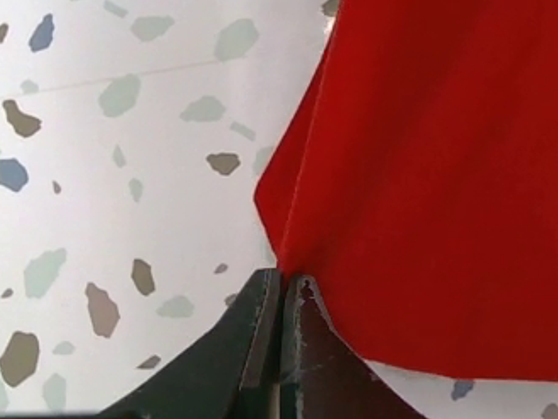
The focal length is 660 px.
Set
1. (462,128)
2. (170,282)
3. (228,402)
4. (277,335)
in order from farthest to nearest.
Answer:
(170,282) → (462,128) → (277,335) → (228,402)

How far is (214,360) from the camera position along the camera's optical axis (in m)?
0.095

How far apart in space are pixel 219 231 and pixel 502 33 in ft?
0.397

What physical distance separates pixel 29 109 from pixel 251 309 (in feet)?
0.604

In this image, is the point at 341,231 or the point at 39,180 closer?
the point at 341,231

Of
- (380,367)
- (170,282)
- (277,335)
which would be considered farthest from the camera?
(170,282)

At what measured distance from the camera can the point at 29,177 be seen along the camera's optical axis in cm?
26.5

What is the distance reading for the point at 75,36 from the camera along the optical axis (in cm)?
26.3

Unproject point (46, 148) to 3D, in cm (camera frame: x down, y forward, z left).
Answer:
(-2.4, 26.4, 9.1)

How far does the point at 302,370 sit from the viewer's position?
0.090 metres

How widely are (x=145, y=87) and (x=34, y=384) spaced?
0.396 ft

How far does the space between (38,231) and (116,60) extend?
7.3 centimetres

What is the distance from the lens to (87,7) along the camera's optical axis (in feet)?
0.862

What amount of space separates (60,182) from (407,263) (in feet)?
0.456

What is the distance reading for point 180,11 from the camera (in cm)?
25.4

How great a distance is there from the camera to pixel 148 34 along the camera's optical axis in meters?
0.257

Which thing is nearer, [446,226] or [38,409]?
[446,226]

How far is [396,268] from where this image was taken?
0.689 ft

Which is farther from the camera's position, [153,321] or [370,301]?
[153,321]

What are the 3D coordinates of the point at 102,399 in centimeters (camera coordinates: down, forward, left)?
(7.1, 25.4, 6.5)

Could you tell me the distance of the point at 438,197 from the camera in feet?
0.683

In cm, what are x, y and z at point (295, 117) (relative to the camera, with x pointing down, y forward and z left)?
(-3.4, 24.2, -0.6)

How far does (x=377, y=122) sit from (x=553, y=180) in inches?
2.32
